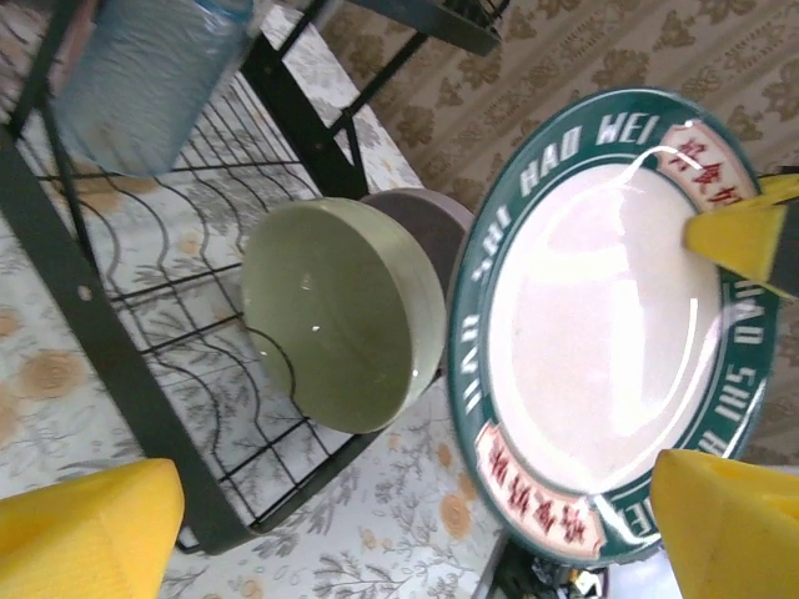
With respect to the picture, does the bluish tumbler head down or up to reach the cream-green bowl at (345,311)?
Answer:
Down.
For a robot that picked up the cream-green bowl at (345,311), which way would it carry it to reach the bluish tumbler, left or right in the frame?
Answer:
Left.
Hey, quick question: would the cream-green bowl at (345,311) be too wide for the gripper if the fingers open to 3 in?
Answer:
Yes.
